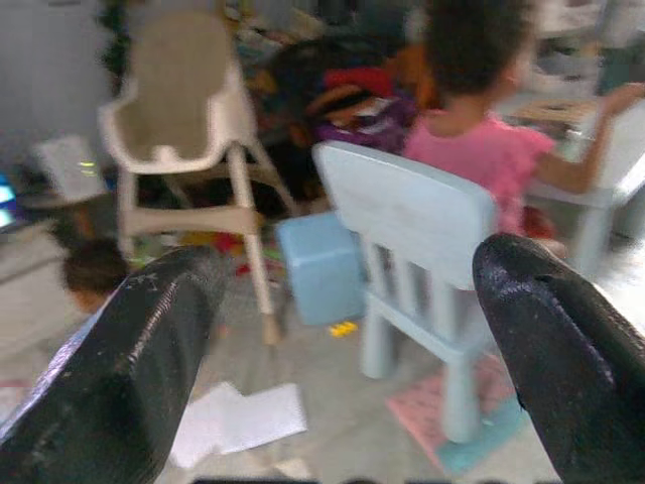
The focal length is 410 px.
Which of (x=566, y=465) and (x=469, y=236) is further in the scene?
(x=469, y=236)

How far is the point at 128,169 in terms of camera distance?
1223 mm

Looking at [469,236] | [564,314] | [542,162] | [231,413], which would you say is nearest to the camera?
[564,314]

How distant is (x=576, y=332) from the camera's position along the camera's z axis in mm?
64

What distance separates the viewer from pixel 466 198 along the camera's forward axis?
54.5 cm

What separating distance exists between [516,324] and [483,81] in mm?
734

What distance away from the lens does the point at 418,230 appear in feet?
2.188

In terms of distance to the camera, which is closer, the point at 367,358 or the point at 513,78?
the point at 513,78

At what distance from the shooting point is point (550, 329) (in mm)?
69

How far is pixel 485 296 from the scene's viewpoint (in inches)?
3.80

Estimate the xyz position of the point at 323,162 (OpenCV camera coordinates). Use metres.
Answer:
(-0.002, -0.153, 0.809)

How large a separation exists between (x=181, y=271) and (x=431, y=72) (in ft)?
2.597

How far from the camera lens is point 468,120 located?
77.1cm

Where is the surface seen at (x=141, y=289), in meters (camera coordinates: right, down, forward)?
(-0.031, 0.008, 0.071)

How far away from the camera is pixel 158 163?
114.9 cm

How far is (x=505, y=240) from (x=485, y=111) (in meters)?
0.758

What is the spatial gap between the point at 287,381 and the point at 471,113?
30.64 inches

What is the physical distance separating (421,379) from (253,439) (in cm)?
43.3

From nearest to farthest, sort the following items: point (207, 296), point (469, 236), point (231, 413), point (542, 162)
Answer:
point (207, 296) < point (469, 236) < point (542, 162) < point (231, 413)

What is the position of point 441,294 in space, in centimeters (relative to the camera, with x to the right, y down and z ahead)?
(20.6, 9.4, 71.7)

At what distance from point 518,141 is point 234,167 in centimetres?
74.1

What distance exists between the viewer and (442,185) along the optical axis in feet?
1.862

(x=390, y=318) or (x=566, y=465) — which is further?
(x=390, y=318)
